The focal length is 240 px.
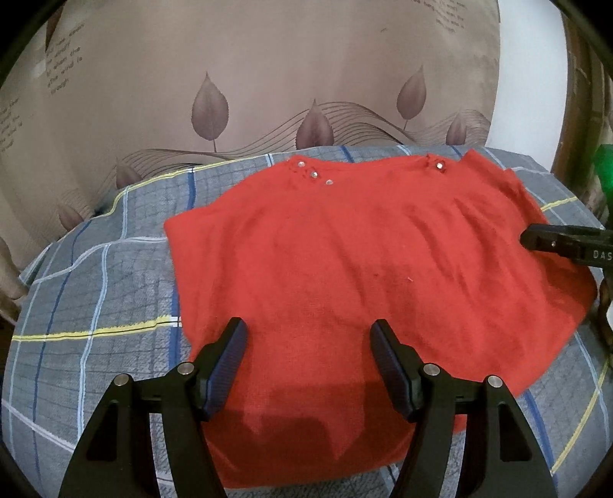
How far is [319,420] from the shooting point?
93 millimetres

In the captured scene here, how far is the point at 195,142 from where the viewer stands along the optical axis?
0.275 metres

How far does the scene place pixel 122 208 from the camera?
247 mm

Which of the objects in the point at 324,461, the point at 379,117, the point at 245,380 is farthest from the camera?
the point at 379,117

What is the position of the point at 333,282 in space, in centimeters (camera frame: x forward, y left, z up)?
(13.8, -1.6, -1.4)

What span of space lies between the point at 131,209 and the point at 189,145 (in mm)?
120

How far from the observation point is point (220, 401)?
0.074m

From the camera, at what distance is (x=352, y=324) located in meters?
0.123

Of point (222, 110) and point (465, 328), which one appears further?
point (222, 110)

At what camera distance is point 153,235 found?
220mm

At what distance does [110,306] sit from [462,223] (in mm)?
320

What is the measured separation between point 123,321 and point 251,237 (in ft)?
0.437

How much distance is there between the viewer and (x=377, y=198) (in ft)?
0.634

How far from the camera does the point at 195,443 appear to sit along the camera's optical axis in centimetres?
4.3

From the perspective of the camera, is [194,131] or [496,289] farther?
[194,131]

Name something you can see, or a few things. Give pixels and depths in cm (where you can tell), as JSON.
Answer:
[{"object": "red garment", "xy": [364, 290], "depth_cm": 13.4}, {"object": "plaid blanket", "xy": [95, 306]}]

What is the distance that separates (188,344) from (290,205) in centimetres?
12.9

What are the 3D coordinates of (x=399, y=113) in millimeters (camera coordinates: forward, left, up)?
(290, -140, 223)
